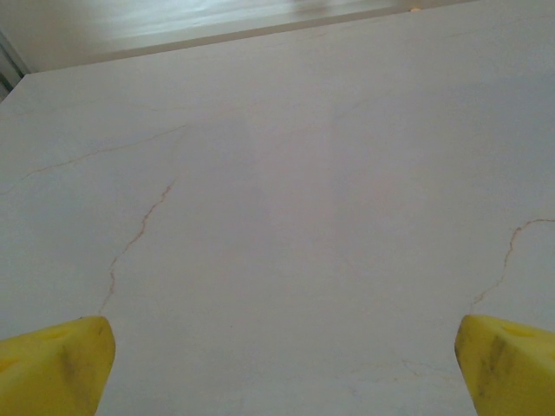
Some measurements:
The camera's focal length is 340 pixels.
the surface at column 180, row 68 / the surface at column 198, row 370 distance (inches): 11.8
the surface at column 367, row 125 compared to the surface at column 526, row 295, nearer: surface at column 526, row 295
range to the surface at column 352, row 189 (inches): 8.3
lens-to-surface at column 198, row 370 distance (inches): 5.9
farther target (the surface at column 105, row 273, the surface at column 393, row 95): surface at column 393, row 95
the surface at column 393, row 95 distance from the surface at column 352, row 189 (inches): 4.3
